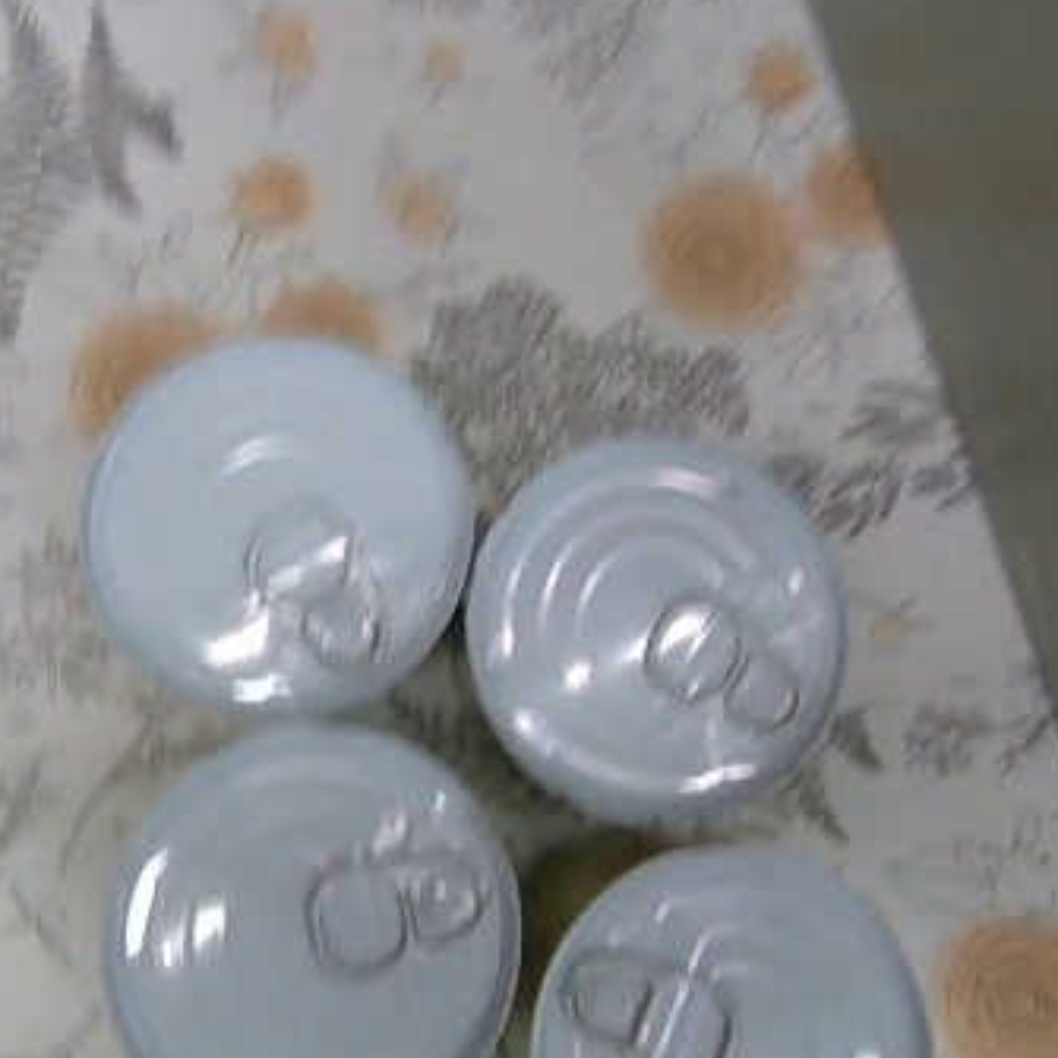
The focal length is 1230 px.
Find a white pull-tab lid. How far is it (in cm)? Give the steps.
Pixel: (276, 506)
Edge pixels: (86, 529), (472, 529)
Apparent size = 472 - 86 = 386 px
Physical size ≈ 7.3 cm
Depth = focal length · physical size / apparent size = 1230 · 7.3 / 386 = 23.3 cm
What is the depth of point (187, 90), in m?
0.317
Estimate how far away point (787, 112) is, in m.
0.329
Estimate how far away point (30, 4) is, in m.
0.319
